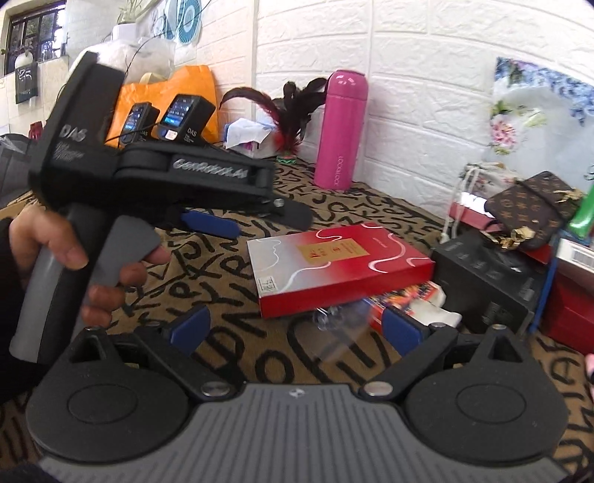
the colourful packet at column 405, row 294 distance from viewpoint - 0.199 metres
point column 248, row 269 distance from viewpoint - 0.247 metres
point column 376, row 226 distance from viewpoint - 0.270 metres
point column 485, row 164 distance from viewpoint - 0.266 metres
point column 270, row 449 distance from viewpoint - 0.039 metres
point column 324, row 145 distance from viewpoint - 0.416 metres
